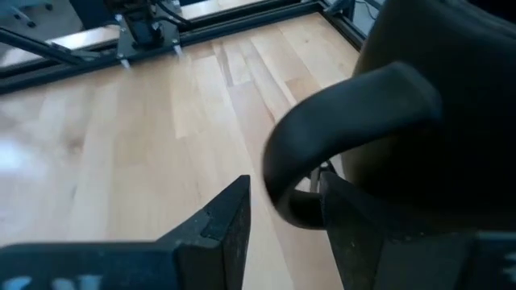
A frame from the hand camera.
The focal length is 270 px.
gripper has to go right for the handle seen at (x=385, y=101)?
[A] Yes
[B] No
A
